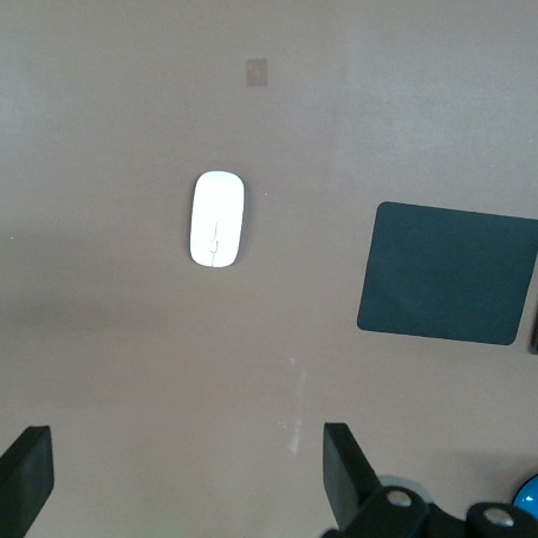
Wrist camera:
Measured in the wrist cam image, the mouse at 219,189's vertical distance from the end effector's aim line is 110 mm up.
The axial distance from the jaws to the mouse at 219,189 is 373 mm.
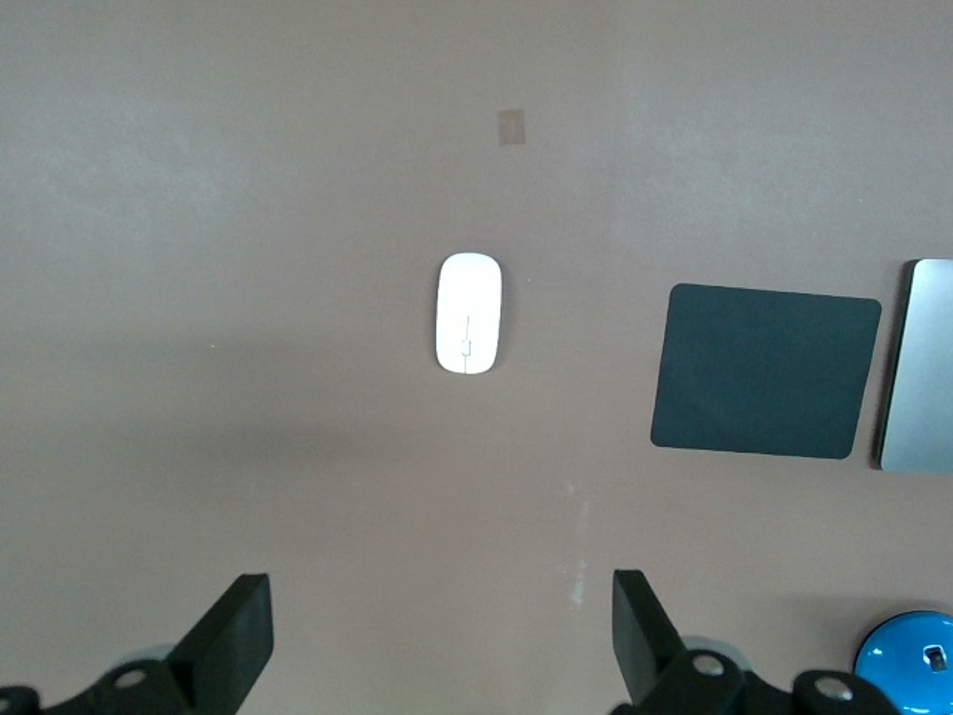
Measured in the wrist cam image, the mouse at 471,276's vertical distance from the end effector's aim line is 110 mm up.
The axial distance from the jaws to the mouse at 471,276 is 374 mm.
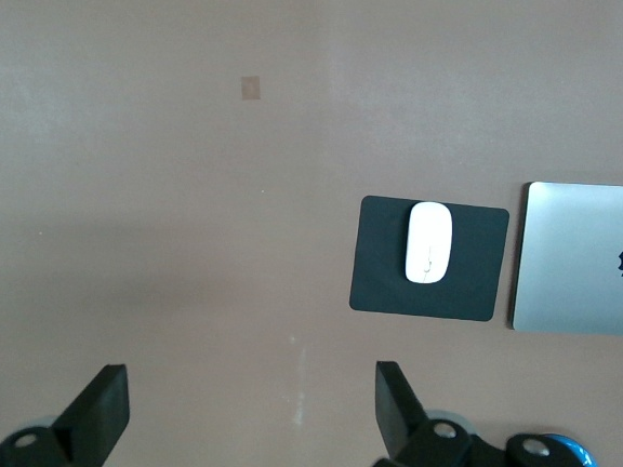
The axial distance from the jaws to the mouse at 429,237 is 394 mm.
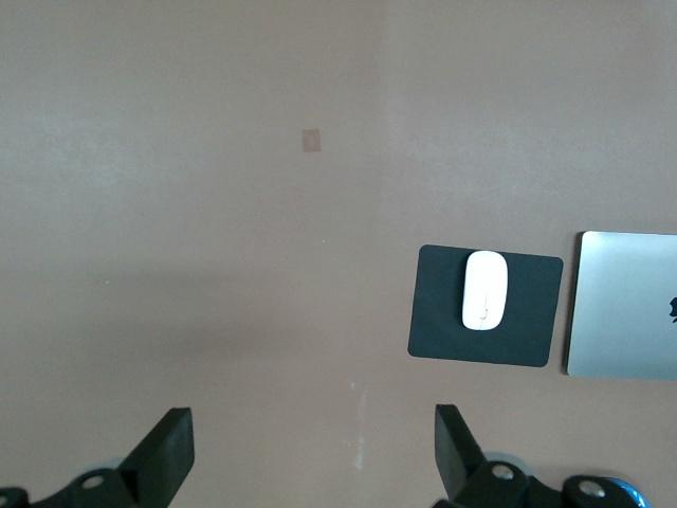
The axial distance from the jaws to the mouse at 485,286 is 397 mm.
